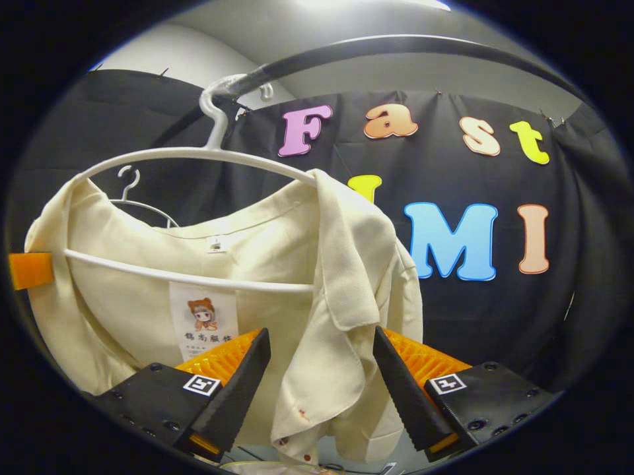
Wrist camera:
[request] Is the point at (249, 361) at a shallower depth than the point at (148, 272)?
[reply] yes
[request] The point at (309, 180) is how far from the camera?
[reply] roughly 15cm
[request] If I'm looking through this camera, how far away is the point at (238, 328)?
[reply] roughly 14cm
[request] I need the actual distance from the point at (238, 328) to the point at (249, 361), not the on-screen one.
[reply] roughly 6cm
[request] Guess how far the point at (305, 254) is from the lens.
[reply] roughly 15cm
